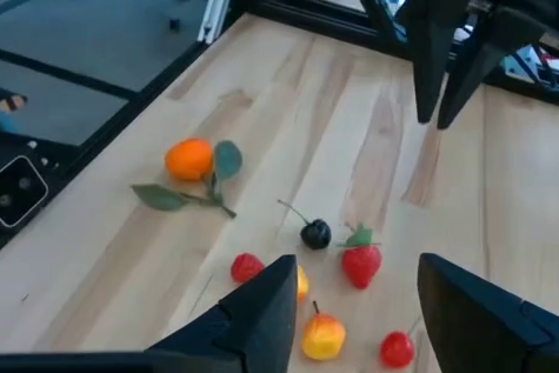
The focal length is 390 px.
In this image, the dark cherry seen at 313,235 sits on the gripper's left.
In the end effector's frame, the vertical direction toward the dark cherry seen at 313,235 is down.
